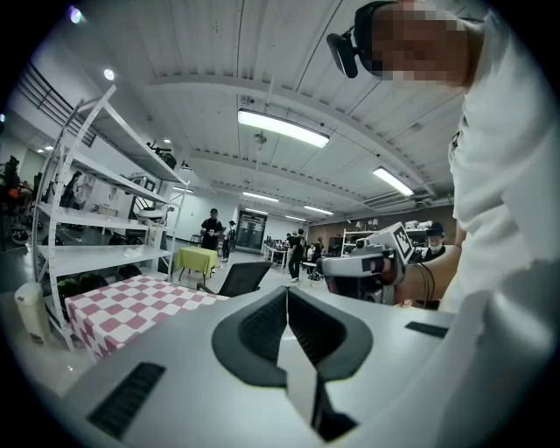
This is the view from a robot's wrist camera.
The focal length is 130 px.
Estimate the depth separation of point (275, 274) relative to point (227, 108). Give it in m. Number only.
2.69

Determine the distance from point (302, 162) to point (293, 194). Give it in m. Number only.
1.99

Please give distance of point (227, 108) from point (382, 202). Give it in m. Number only.
4.28

In this picture, how far from the camera is point (293, 194) (m)? Number only.
4.71

